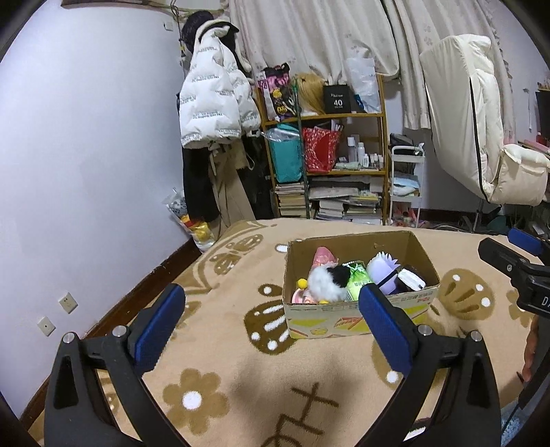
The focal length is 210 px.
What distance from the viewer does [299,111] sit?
3.439 feet

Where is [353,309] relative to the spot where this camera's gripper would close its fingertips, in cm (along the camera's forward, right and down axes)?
(12.8, 11.1, 8.2)

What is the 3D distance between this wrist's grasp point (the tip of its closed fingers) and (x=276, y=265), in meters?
0.366

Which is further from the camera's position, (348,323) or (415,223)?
(415,223)

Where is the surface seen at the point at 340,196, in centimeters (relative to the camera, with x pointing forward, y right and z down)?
(119.9, 40.4, -16.3)

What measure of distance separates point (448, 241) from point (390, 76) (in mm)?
1007

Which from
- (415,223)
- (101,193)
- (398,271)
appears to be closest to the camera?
(398,271)

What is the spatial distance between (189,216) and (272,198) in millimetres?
520

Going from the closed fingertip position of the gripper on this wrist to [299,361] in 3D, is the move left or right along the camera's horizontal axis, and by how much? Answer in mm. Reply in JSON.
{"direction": "right", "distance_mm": 44}

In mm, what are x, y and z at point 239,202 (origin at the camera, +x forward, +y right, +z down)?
(1268, -196, -132)

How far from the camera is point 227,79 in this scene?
854 millimetres

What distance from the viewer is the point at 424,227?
3.734 feet

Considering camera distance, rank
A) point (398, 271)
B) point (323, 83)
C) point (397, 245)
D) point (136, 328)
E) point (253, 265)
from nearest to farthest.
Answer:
point (136, 328), point (398, 271), point (397, 245), point (253, 265), point (323, 83)

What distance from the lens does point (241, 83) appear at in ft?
3.053

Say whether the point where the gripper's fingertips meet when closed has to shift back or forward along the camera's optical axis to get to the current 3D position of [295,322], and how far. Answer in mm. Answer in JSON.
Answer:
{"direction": "forward", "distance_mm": 158}

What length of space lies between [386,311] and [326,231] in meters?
0.536

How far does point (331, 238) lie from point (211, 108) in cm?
81.0

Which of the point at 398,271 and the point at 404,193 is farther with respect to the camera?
the point at 404,193

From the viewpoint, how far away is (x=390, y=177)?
1.035m

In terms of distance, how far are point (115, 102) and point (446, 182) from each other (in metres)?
2.119

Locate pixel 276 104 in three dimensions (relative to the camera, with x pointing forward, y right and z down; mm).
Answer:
(1022, 23, -650)

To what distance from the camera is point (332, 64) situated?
920 mm

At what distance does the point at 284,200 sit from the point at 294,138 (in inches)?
14.94

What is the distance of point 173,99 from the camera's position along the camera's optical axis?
1.135 m

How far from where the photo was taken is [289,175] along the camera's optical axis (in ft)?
3.864

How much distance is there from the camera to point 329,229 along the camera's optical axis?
607 millimetres
